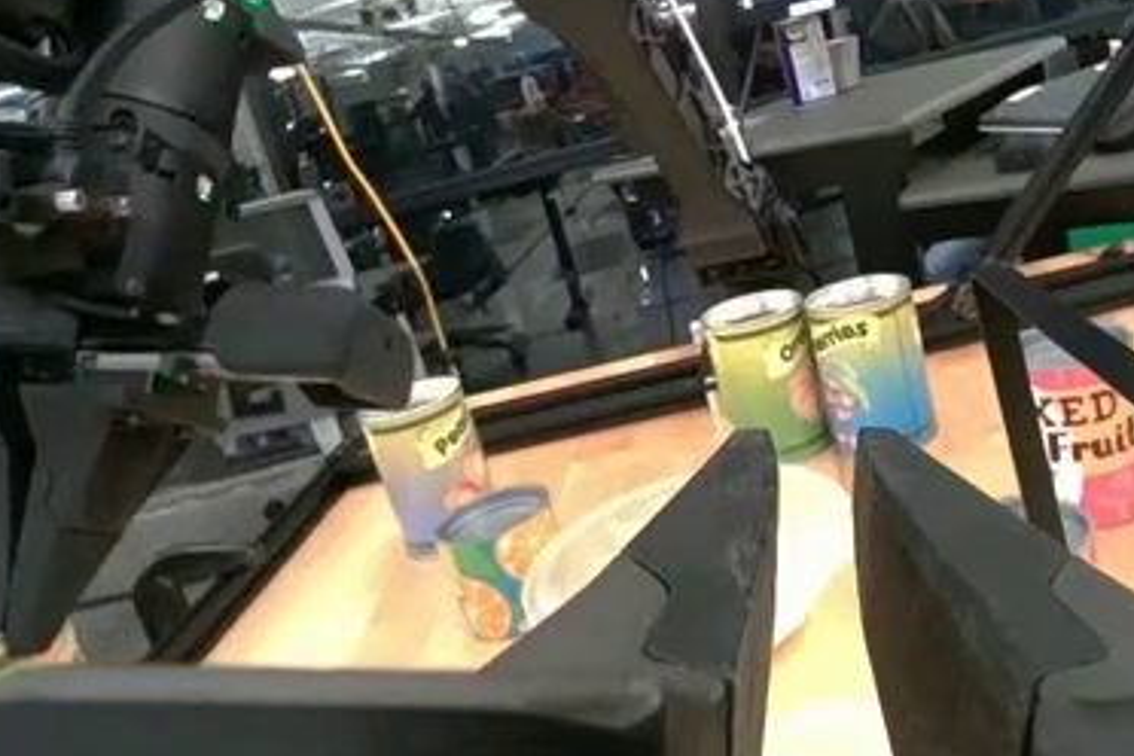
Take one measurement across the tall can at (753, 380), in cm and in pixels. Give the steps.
Physical size ≈ 6.3 cm
Opposite edges: (716, 388), (815, 369)
Size in the image = sqrt((815 - 716)^2 + (388 - 369)^2) = 101 px
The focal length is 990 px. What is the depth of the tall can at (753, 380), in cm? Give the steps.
Depth = focal length * physical size / size in the image = 990 * 6.3 / 101 = 61.8 cm
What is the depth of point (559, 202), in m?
3.71
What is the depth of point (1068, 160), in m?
0.73
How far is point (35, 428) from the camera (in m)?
0.28
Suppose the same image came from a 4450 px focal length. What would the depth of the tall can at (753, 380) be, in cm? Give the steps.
Depth = focal length * physical size / size in the image = 4450 * 6.3 / 101 = 277.6 cm
